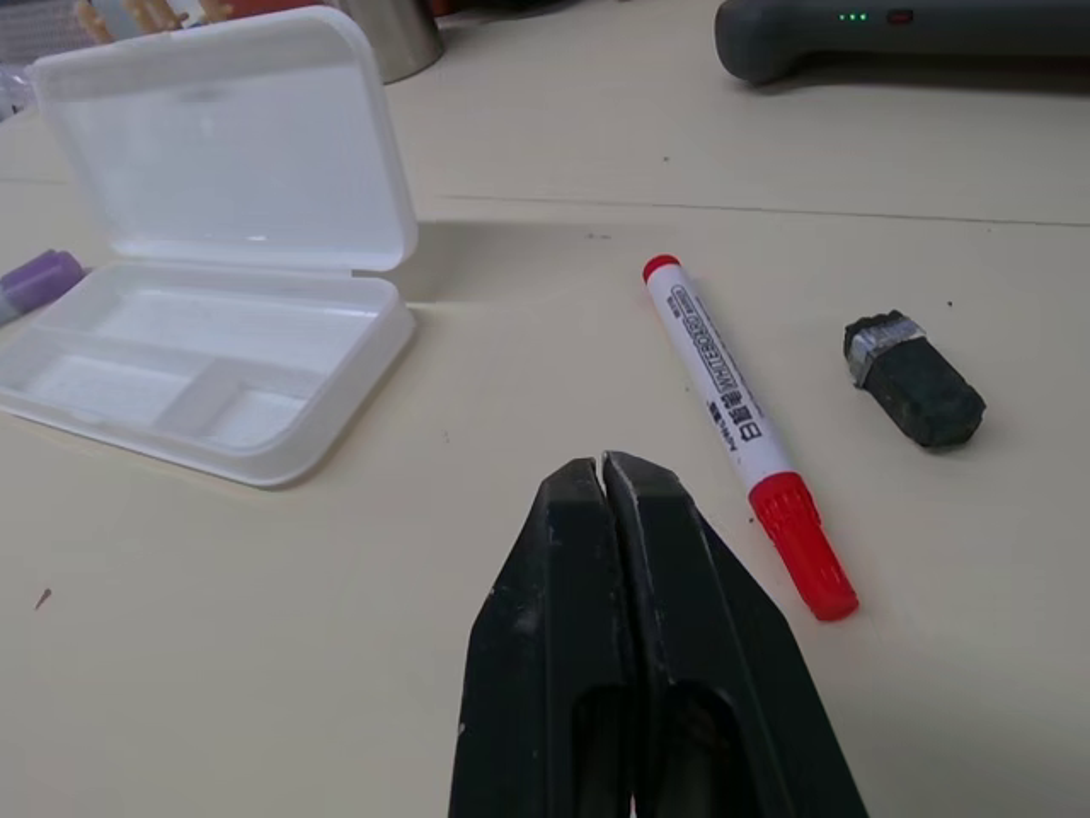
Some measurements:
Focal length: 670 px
* **width across the red marker:** 13 mm
* **the red marker located at x=780, y=501–the purple highlighter located at x=46, y=276 distance:** 397 mm
